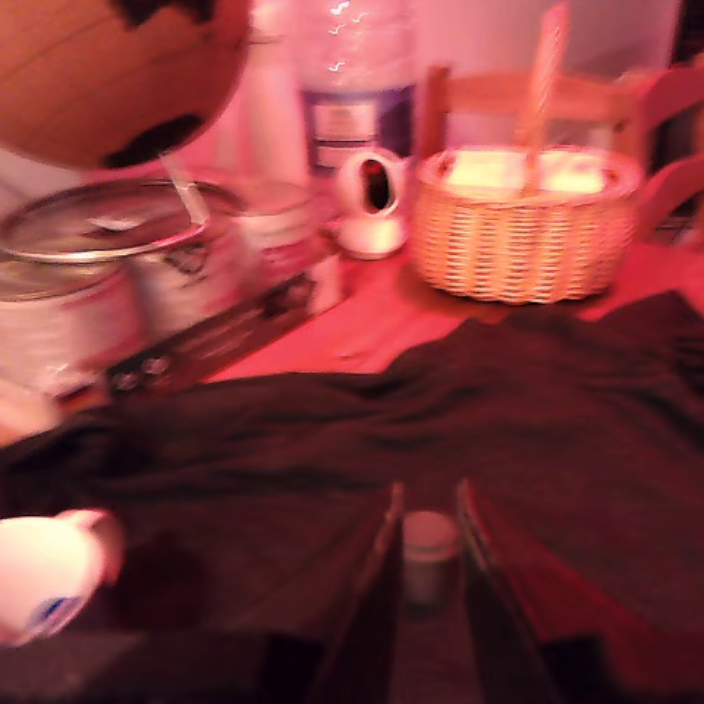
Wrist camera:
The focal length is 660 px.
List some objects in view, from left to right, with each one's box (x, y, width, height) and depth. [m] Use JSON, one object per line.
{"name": "clear plastic bottle", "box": [295, 0, 122, 214], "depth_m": 0.748}
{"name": "white security camera", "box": [336, 148, 70, 112], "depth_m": 0.765}
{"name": "wicker basket", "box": [411, 153, 231, 151], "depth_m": 0.627}

